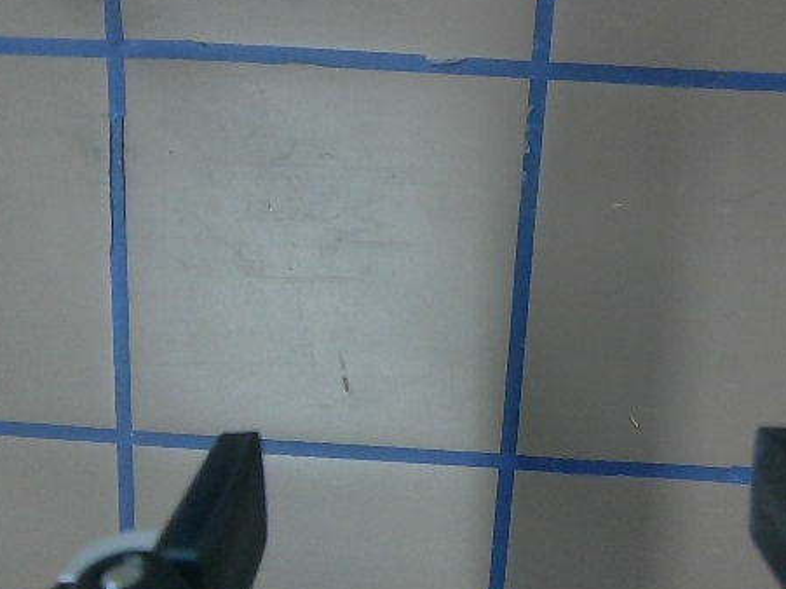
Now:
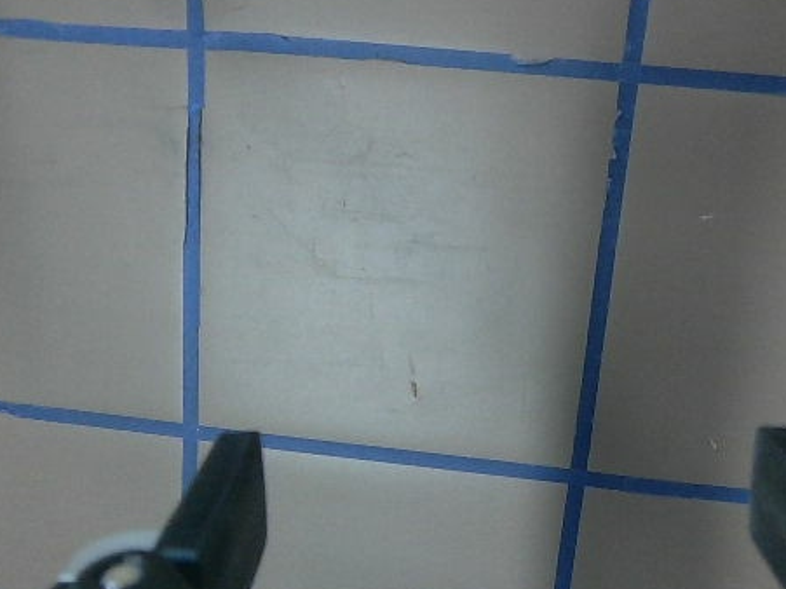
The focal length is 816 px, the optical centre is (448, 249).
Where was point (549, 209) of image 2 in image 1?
[469, 203]
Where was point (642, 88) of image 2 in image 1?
[551, 84]
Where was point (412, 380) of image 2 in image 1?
[343, 375]
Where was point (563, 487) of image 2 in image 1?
[494, 471]
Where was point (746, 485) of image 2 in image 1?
[670, 461]
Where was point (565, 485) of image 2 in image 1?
[496, 470]
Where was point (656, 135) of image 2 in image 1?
[566, 128]
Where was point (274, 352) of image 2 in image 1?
[206, 354]
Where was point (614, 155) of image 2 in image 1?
[527, 149]
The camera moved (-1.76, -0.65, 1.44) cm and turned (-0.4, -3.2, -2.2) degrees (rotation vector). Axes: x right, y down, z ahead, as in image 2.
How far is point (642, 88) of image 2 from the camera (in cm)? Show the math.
In image 1: (551, 84)
Lens distortion: small
With the camera's turn undone = (551, 84) rotated by (0.4, 3.2, 2.2) degrees = (604, 82)
Parallax in x = 604 − 642 = -38 px
Pixels from centre = 604 − 448 = 156 px
Depth = (focal length × move right − pixels from centre × move ahead) / parallax = (816 × (-1.76) − 156 × 1.44) / (-38) = (-1436.16 − 224.64) / (-38) = -1660.8 / (-38) = 43.7 cm
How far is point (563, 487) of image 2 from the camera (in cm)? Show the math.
In image 1: (494, 471)
Lens distortion: small
With the camera's turn undone = (494, 471) rotated by (0.4, 3.2, 2.2) degrees = (531, 468)
Parallax in x = 531 − 563 = -32 px
Pixels from centre = 531 − 448 = 83 px
Depth = (focal length × move right − pixels from centre × move ahead) / parallax = (816 × (-1.76) − 83 × 1.44) / (-32) = (-1436.16 − 119.52) / (-32) = -1555.68 / (-32) = 48.6 cm
